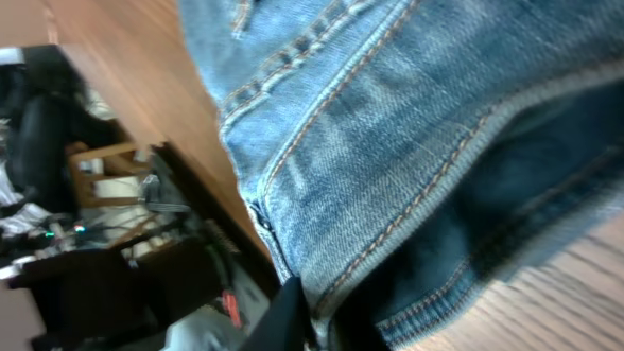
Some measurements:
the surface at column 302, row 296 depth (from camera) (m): 0.087
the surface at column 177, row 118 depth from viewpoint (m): 0.358
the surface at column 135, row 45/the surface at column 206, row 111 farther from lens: surface at column 135, row 45
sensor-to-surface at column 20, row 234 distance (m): 1.585
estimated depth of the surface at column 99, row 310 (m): 0.224
